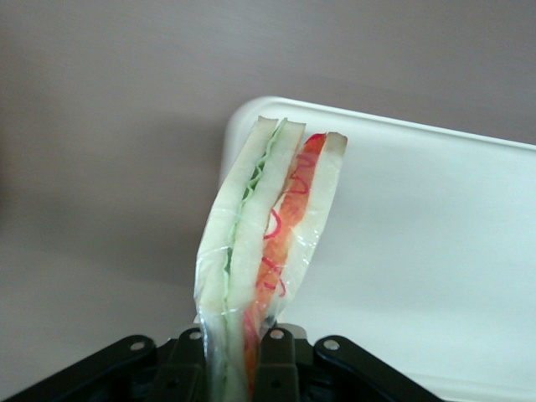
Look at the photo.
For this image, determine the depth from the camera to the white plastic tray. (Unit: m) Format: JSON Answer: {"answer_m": 0.292}
